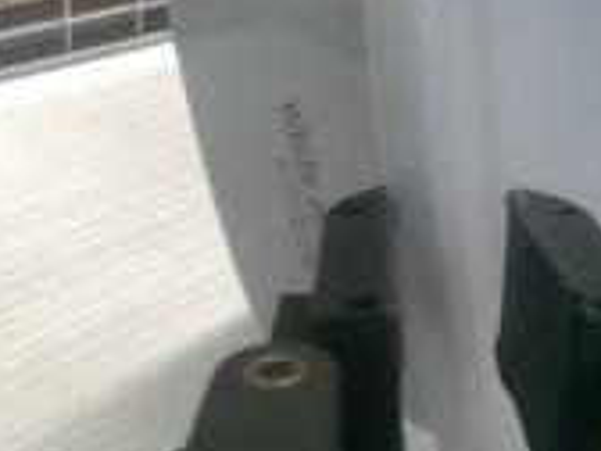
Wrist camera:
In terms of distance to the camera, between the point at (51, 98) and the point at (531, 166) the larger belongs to the point at (51, 98).
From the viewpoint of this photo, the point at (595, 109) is 16.2 centimetres away.
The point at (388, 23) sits 11.1 centimetres from the camera.
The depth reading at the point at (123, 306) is 44.4 centimetres.
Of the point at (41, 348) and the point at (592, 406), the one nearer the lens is the point at (592, 406).
